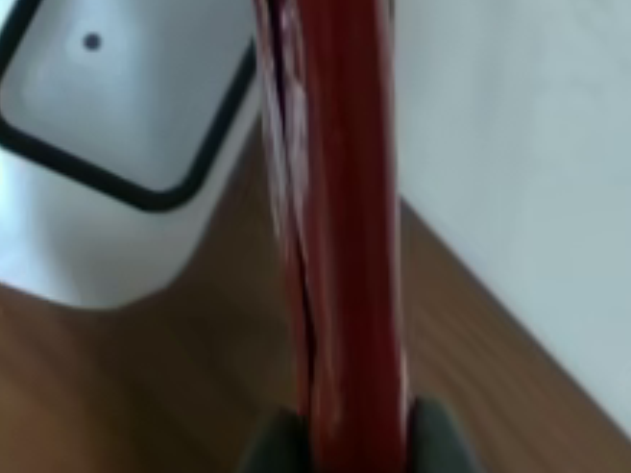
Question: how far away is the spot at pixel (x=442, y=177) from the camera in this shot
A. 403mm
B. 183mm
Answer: A.

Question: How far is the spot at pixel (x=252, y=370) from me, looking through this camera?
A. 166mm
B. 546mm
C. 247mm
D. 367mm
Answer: D.

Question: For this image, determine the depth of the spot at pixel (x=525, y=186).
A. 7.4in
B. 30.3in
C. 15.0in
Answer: C.

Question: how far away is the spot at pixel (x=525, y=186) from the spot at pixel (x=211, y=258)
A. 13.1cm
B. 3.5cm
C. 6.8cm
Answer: A.

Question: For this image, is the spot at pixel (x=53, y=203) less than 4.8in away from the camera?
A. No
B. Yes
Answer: A.

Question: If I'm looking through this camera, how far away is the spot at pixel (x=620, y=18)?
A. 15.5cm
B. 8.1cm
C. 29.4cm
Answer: C.

